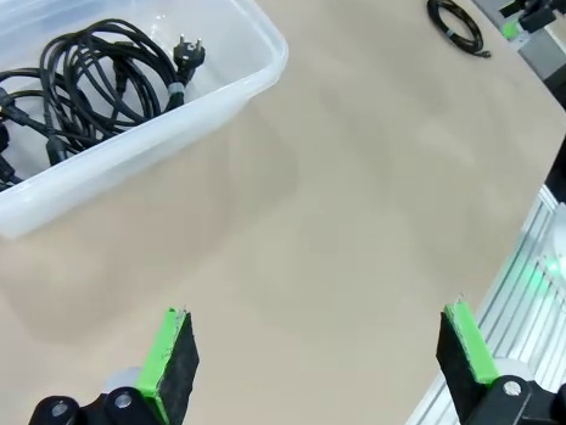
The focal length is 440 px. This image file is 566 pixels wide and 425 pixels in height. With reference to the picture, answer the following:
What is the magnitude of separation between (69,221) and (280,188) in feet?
0.738

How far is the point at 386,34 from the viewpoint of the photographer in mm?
693

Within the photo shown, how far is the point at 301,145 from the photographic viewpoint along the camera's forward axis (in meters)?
0.519

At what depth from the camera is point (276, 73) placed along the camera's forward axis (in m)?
0.399

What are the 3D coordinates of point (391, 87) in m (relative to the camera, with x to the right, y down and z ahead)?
(0.164, -0.191, 0.638)

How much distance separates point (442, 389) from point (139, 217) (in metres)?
0.531

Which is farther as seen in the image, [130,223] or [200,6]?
[200,6]

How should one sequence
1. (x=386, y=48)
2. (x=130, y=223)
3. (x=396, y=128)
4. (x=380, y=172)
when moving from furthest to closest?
(x=386, y=48) → (x=396, y=128) → (x=380, y=172) → (x=130, y=223)

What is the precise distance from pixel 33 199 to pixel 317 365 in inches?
11.75

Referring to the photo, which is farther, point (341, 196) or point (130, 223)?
point (341, 196)

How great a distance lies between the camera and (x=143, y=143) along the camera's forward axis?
0.318 m

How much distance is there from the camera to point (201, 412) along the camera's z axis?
0.356 metres

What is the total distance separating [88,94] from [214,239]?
202 mm

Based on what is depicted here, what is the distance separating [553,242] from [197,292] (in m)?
0.853

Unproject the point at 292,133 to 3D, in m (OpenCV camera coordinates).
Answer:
(0.011, -0.095, 0.522)

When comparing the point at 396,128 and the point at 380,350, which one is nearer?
the point at 380,350

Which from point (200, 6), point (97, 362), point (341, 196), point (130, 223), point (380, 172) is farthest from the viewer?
point (380, 172)

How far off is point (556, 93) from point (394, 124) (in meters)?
1.802

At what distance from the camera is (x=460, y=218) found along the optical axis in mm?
587

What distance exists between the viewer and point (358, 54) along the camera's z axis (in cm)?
63.9

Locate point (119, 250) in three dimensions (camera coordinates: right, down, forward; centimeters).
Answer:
(-15.0, 3.5, 38.5)

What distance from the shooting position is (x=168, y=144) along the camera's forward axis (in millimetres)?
396

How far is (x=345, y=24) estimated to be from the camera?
2.151ft
